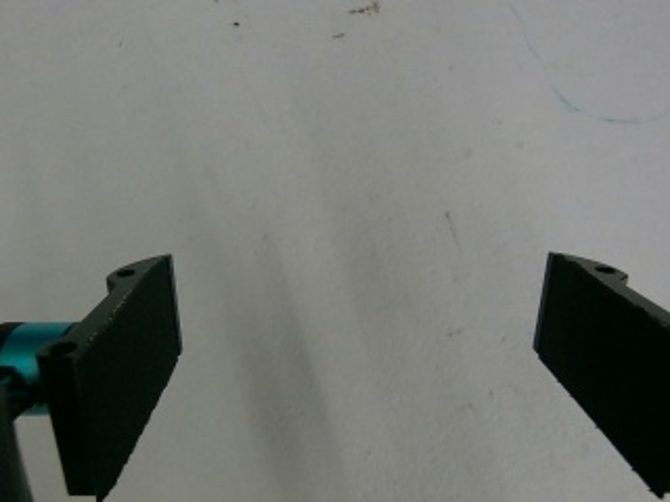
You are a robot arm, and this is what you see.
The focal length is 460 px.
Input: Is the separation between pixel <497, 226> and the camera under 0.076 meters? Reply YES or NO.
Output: NO
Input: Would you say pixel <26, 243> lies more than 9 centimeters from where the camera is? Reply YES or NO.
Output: YES
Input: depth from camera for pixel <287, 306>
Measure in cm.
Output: 16.9 centimeters.
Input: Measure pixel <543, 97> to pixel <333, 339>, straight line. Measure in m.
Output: Best guess: 0.132 meters.
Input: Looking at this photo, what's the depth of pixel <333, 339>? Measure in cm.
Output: Approximately 16.9 centimeters.
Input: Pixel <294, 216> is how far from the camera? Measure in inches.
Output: Close to 6.8 inches.
